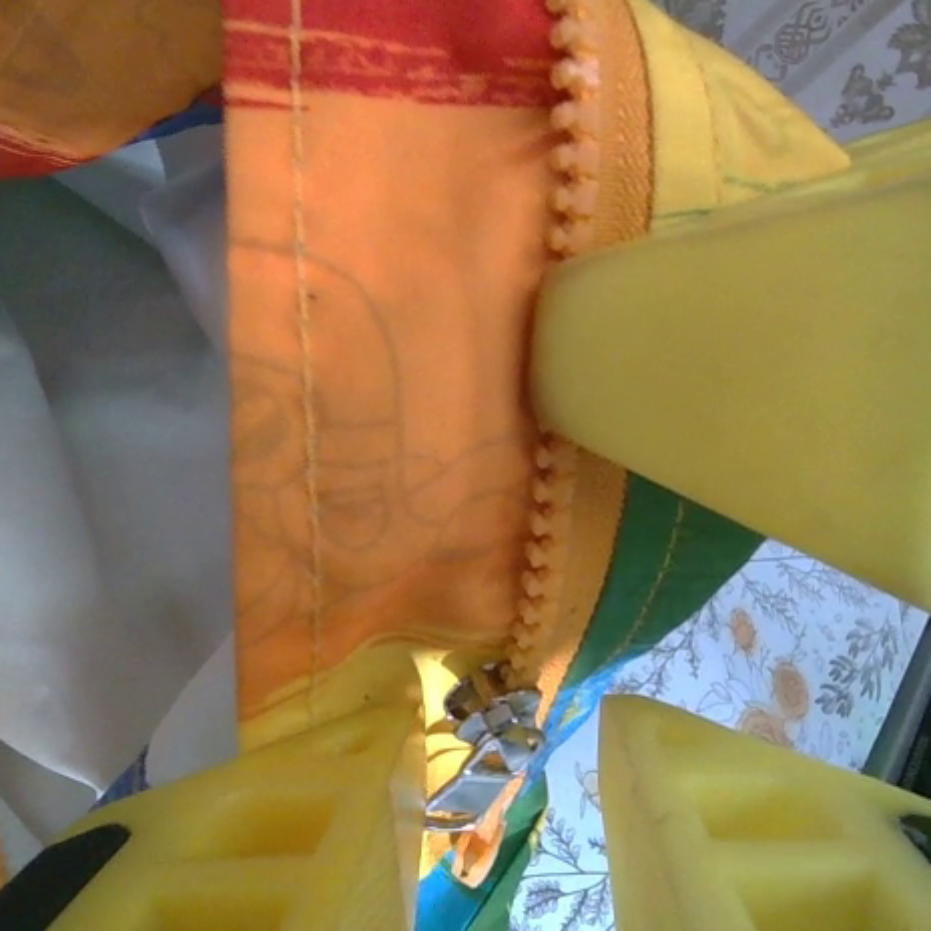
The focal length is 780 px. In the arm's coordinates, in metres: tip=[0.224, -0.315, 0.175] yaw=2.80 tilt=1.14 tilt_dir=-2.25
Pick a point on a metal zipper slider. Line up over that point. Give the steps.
Metal zipper slider: pixel (484, 735)
Spot straight below the gripper: (515, 736)
Error right in the image: about -0.007 m
Error up in the image: about -0.002 m
Image right, in the arm's axes = (cos(yaw), sin(yaw)) = (cos(2.80), sin(2.80)) = (-0.942, 0.335)
Image up, in the arm's axes = (-sin(yaw), cos(yaw)) = (-0.335, -0.942)
Move = error right * image right + error up * image up = -0.007 * (-0.942, 0.335) + (-0.002) * (-0.335, -0.942) = (0.007, 0.000) m
Goal = tip + move = (0.224, -0.315) + (0.007, 0.000) = (0.231, -0.315) m
Length of the move = sqrt(0.007^2 + 0.000^2) = 0.007 m
Lined up already (within 0.02 m)? 0.007 < 0.02, so yes
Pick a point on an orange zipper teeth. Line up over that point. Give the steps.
Orange zipper teeth: pixel (564, 197)
Spot straight below the gripper: (515, 736)
Error right in the image: about -0.025 m (measured parallel to the ground, though from here the point appears right of the landing spot)
Error up in the image: about 0.032 m
Image right, in the arm's axes = (cos(yaw), sin(yaw)) = (cos(2.80), sin(2.80)) = (-0.942, 0.335)
Image up, in the arm's axes = (-sin(yaw), cos(yaw)) = (-0.335, -0.942)
Move = error right * image right + error up * image up = -0.025 * (-0.942, 0.335) + 0.032 * (-0.335, -0.942) = (0.013, -0.039) m
Goal = tip + move = (0.224, -0.315) + (0.013, -0.039) = (0.237, -0.354) m
Length of the move = sqrt(0.013^2 + (-0.039)^2) = 0.041 m
Lined up already (within 0.02 m)? 0.041 >= 0.02, so no
